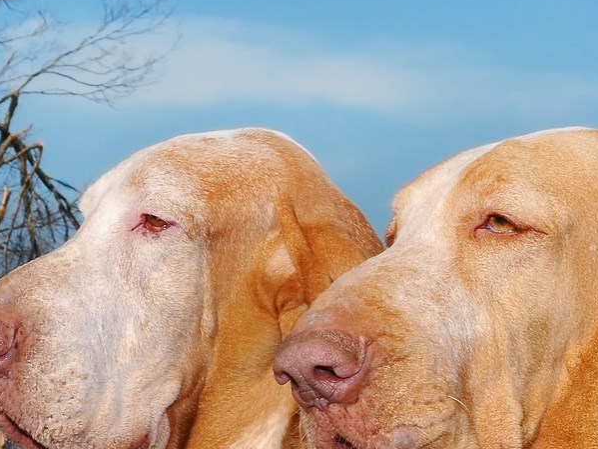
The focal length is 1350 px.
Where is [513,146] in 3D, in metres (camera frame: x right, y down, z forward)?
(0.45, -0.16, 2.85)

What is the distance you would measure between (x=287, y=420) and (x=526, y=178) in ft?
3.37

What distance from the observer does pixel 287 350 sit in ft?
8.18

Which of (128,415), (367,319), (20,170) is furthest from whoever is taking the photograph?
(20,170)

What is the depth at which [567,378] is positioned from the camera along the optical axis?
8.86 ft

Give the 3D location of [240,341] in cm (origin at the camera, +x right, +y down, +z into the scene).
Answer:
(-15, 30, 348)

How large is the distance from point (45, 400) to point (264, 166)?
85cm

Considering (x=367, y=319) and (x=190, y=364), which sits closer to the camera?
(x=367, y=319)

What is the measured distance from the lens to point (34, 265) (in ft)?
11.4

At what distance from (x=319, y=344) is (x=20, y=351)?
1.13m

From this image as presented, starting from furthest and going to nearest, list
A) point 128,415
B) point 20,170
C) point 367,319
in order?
point 20,170, point 128,415, point 367,319

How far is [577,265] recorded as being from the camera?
8.98 feet

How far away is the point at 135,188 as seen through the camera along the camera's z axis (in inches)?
139

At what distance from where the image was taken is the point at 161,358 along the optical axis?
3.41 meters

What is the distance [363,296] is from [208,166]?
44.0 inches

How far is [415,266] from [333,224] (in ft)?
2.90

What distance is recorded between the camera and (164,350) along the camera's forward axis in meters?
3.41

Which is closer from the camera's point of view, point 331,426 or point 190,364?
point 331,426

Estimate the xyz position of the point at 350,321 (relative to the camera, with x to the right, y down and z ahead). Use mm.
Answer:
(96, 178, 2485)

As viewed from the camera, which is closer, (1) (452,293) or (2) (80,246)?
(1) (452,293)

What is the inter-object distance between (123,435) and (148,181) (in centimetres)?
66

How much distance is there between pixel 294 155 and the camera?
3.73 meters

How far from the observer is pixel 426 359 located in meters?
2.51
